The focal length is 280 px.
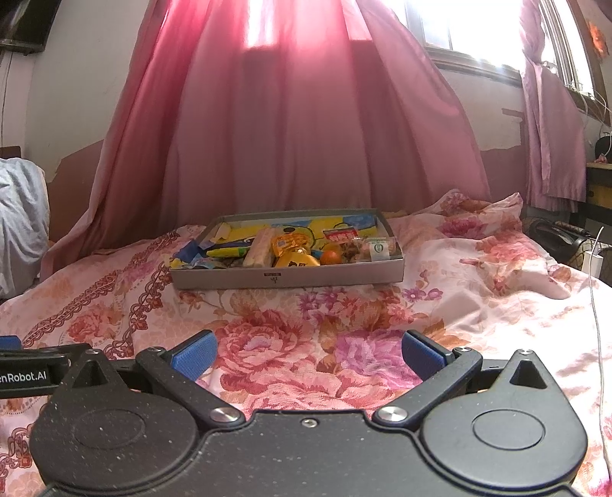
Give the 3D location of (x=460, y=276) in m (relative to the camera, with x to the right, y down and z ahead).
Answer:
(0.225, 0.018, 0.385)

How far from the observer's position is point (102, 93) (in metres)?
0.741

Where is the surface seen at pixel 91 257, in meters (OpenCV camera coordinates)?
(-0.555, -0.019, 0.574)

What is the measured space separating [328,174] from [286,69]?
32.1 cm

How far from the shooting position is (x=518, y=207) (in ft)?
1.624

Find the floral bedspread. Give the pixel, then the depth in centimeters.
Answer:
[268, 325], 38.3 centimeters

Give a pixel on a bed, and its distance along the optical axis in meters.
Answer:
(478, 306), 0.354 meters

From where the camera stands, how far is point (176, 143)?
25.19 inches

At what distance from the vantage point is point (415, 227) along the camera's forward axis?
0.520 m

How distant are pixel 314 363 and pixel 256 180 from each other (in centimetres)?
60.1

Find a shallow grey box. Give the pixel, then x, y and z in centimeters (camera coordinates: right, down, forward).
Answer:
[287,277], at (-3.0, 1.8, 39.6)

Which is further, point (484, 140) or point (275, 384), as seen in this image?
point (484, 140)

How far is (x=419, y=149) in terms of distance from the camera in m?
0.576

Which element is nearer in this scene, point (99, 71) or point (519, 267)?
point (519, 267)

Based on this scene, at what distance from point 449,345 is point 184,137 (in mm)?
731

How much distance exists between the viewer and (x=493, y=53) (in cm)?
60.9

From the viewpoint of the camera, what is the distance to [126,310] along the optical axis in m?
0.394

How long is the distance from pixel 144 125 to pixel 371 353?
0.735 meters

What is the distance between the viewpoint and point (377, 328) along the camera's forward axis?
0.370m

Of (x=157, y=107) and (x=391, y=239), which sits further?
(x=157, y=107)
